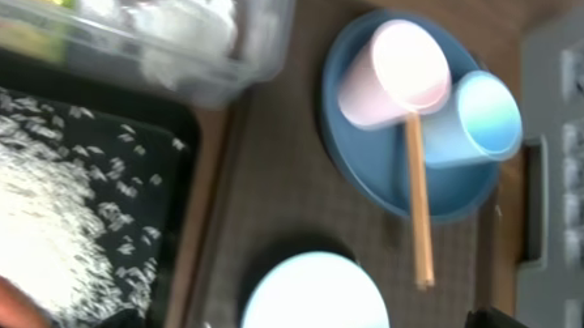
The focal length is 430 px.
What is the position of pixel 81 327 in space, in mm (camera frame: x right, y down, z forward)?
(-145, 113, 290)

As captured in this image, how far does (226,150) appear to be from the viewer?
361 millimetres

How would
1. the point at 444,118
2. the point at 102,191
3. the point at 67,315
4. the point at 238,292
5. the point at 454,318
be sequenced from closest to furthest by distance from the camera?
1. the point at 67,315
2. the point at 102,191
3. the point at 238,292
4. the point at 444,118
5. the point at 454,318

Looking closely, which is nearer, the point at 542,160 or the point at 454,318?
the point at 454,318

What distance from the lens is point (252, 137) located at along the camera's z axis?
1.225 feet

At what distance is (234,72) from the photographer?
0.283 m

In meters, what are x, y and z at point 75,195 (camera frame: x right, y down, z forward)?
(-0.156, 0.023, 0.308)

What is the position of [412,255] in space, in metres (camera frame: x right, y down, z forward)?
(0.118, 0.090, 0.410)

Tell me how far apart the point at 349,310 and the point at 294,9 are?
0.286 meters

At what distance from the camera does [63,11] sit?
0.807ft

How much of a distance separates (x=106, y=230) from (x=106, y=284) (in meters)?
0.038

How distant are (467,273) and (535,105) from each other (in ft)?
0.754

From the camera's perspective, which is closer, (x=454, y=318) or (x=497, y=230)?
(x=454, y=318)

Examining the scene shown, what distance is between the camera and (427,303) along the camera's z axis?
1.325 feet

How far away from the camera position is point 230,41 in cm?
37.4

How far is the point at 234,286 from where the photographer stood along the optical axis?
1.107 ft

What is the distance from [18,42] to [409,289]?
37.3cm

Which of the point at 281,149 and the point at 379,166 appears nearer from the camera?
the point at 281,149

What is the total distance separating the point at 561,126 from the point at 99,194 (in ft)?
1.548

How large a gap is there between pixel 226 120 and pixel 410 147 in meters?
0.169

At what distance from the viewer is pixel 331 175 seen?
39.5 centimetres

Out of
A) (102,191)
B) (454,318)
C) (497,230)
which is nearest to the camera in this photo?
(102,191)

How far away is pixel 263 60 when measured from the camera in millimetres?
299
